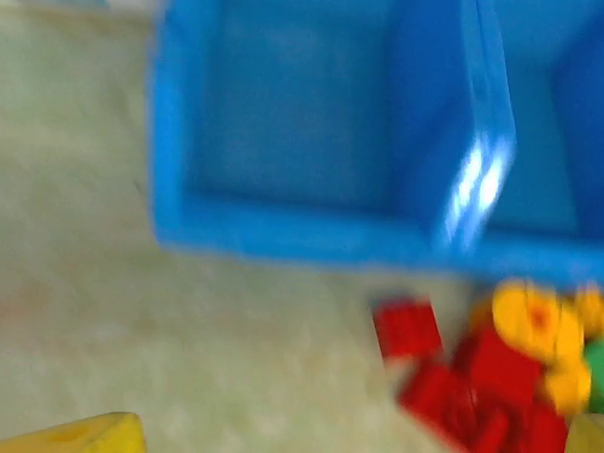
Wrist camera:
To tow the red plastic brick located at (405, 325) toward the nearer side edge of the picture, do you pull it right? Yes
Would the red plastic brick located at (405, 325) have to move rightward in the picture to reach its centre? No
